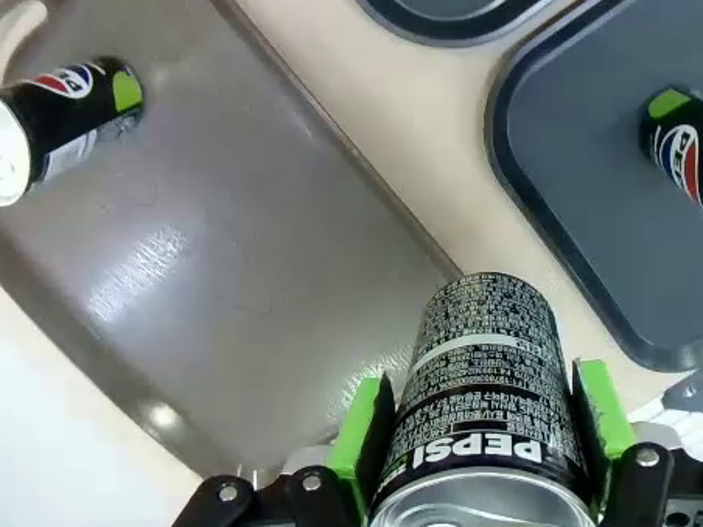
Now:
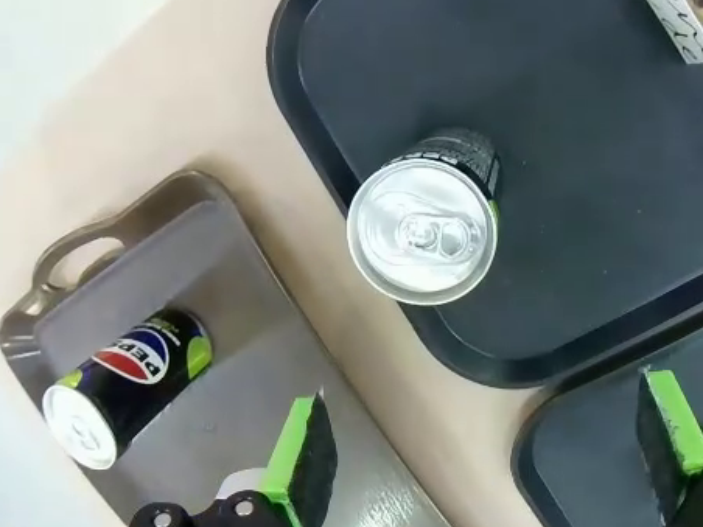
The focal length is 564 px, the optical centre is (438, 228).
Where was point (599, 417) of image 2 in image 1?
[573, 80]
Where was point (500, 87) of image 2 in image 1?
out of view
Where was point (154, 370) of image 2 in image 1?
[76, 87]
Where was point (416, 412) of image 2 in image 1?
[371, 110]
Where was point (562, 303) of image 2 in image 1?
out of view
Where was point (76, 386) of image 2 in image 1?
out of view
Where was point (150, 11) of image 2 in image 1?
out of view
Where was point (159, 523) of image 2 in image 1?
on the gripper
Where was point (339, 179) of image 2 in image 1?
out of view
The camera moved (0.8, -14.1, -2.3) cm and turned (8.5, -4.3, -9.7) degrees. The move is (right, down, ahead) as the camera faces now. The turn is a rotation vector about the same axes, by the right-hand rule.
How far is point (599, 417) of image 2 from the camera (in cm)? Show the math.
In image 1: (573, 80)
Lens distortion: too large to triangulate
Estimated depth ≈ 33.2 cm
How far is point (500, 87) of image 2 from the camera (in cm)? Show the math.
In image 1: out of view, so can't triangulate
Estimated depth ≈ 28.6 cm
